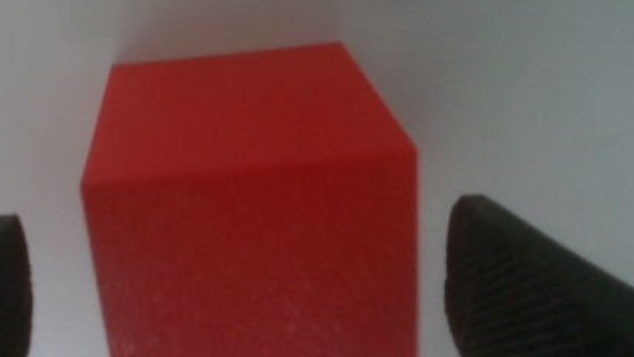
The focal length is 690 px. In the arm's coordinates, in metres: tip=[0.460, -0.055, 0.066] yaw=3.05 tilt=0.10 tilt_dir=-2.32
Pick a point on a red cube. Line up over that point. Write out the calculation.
Red cube: pixel (250, 197)
Spot straight below the gripper: (251, 251)
Offset right in the picture ~ -0.001 m
Offset up in the picture ~ 0.018 m
Picture right, in the arm's axes = (cos(yaw), sin(yaw)) = (cos(3.05), sin(3.05)) = (-0.996, 0.091)
Picture up, in the arm's axes = (-sin(yaw), cos(yaw)) = (-0.091, -0.996)
Move = offset right * picture right + offset up * picture up = -0.001 * (-0.996, 0.091) + 0.018 * (-0.091, -0.996) = (-0.001, -0.018) m
New position = tip + move = (0.460, -0.055) + (-0.001, -0.018) = (0.459, -0.073) m
Distance to move = sqrt((-0.001)**2 + (-0.018)**2) = 0.018 m
Lined up before moving (within 0.02 m)? 0.018 < 0.02, so yes
